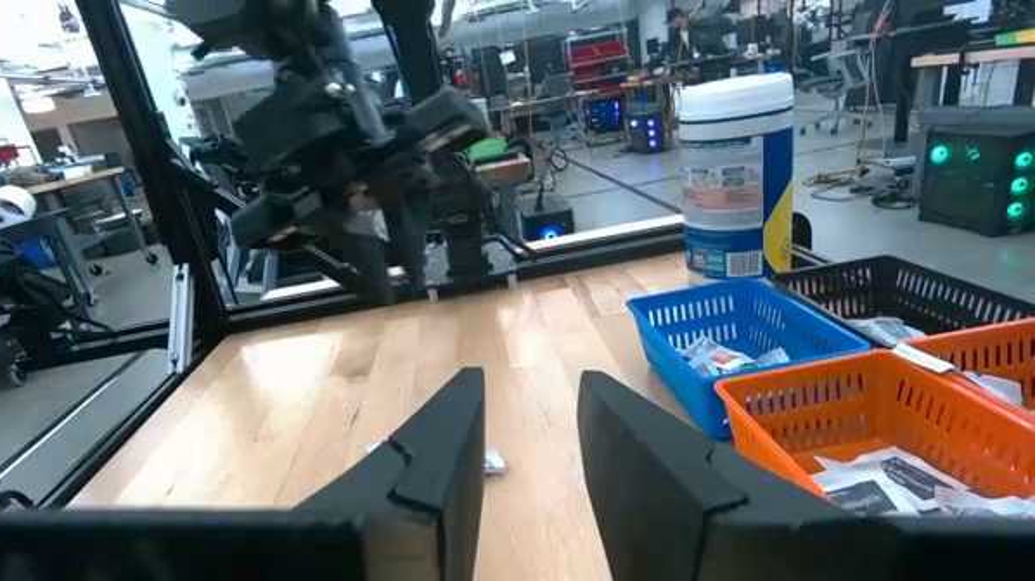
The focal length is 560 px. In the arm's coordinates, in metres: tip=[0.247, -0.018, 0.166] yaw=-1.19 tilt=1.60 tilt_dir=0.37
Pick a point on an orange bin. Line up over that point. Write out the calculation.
Orange bin: pixel (840, 407)
Spot straight below the gripper: below the picture
Gap right in the picture: about 0.199 m
Gap up in the picture: about 0.226 m
Picture right, in the arm's axes = (cos(yaw), sin(yaw)) = (cos(-1.19), sin(-1.19)) = (0.372, -0.928)
Picture up, in the arm's axes = (-sin(yaw), cos(yaw)) = (0.928, 0.372)
Move = gap right * picture right + gap up * picture up = 0.199 * (0.372, -0.928) + 0.226 * (0.928, 0.372) = (0.284, -0.101) m
New position = tip + move = (0.247, -0.018) + (0.284, -0.101) = (0.531, -0.119) m
Distance to move = sqrt(0.284^2 + (-0.101)^2) = 0.301 m
Lined up already (within 0.02 m)? 0.301 >= 0.02, so no
